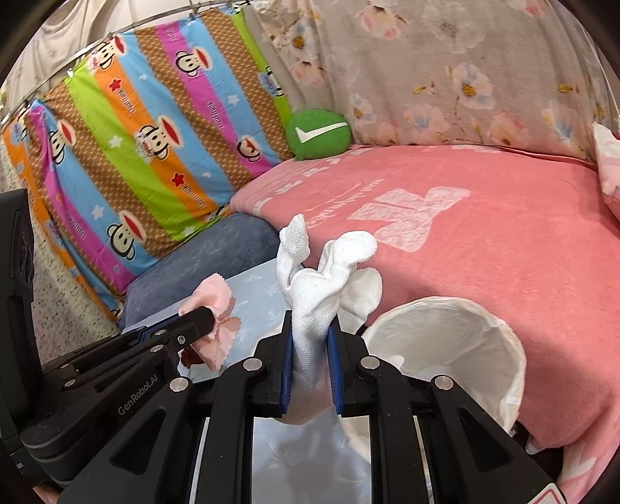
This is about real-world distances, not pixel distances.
Measure the straight-line distance from the spot at <262, 435> to the spot at <351, 139>. Reply in plain English.
Roughly 1.292 m in a straight line.

I'm trying to figure out if the spot at <351, 120> or the spot at <262, 435> is closer to the camera. Which? Reply in plain English.
That would be the spot at <262, 435>.

Please compute the straight-line distance between the spot at <302, 99> and the spot at <470, 346>. Reply in plain English.
That's roughly 1.349 m.

